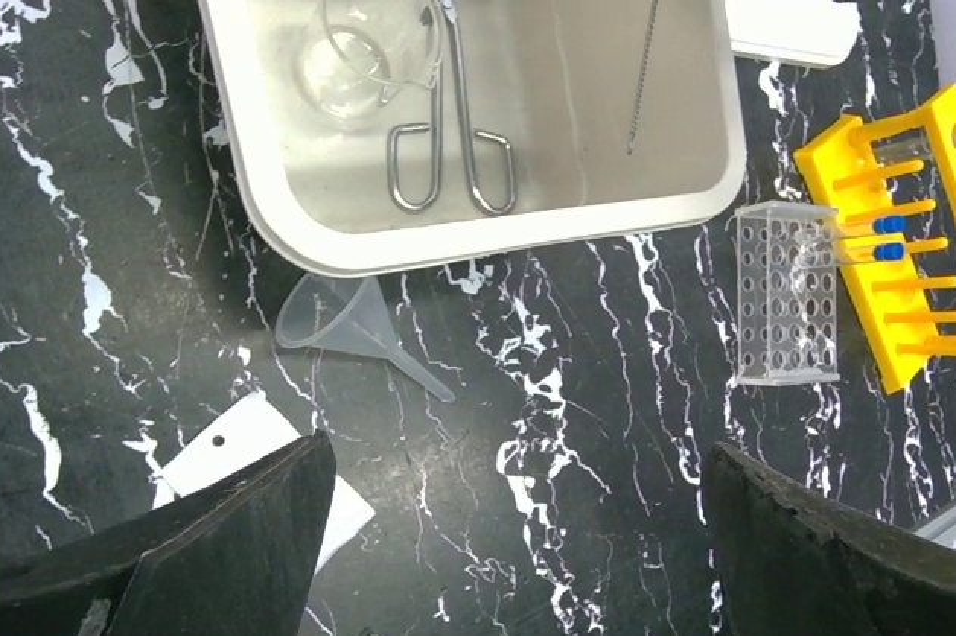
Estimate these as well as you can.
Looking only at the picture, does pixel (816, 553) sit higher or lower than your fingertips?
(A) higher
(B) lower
B
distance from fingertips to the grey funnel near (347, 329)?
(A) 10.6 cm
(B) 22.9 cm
B
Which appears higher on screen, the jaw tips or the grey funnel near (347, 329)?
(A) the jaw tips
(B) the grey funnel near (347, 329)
B
